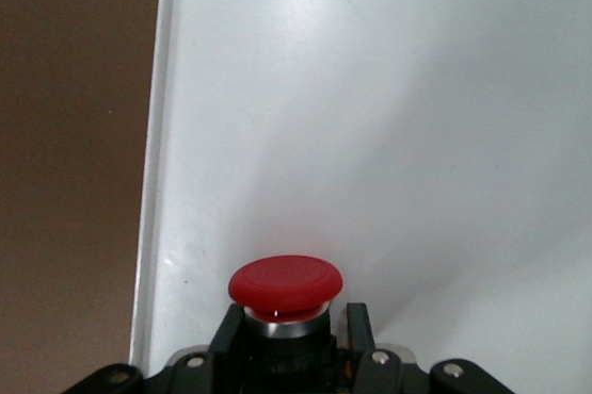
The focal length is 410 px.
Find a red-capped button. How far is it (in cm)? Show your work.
Location: (283, 288)
Opposite edges: (228, 288), (340, 288)
Span in the image = 340 - 228 = 112 px
Physical span ≈ 3.9 cm
Depth = focal length · physical span / span in the image = 410 · 3.9 / 112 = 14.3 cm
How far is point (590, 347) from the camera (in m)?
0.189
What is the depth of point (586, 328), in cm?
18.8
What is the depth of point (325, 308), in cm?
14.4
